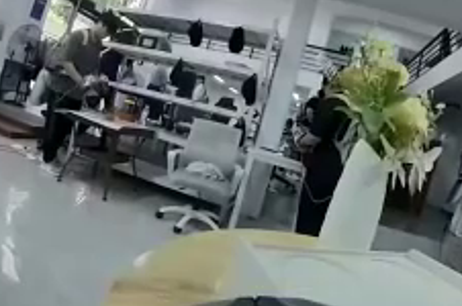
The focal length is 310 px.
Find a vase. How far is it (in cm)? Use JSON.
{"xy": [371, 174], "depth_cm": 40.4}
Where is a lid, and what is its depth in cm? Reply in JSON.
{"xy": [379, 282], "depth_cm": 27.6}
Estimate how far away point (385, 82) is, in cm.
37.7
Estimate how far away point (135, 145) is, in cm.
325.2
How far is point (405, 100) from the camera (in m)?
0.38
